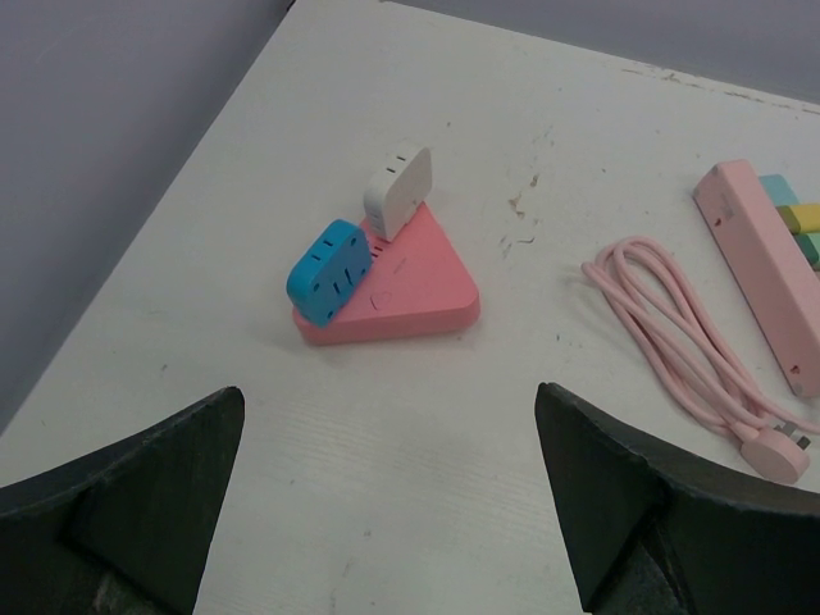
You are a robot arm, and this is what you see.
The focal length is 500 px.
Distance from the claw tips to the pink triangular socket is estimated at 21.0 centimetres.
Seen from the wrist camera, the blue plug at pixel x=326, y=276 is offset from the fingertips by 4.9 centimetres to the left.
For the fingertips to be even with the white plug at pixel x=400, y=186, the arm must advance 21.4 centimetres.
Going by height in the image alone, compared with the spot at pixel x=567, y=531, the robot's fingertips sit higher.
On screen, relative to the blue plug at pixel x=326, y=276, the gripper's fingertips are lower.
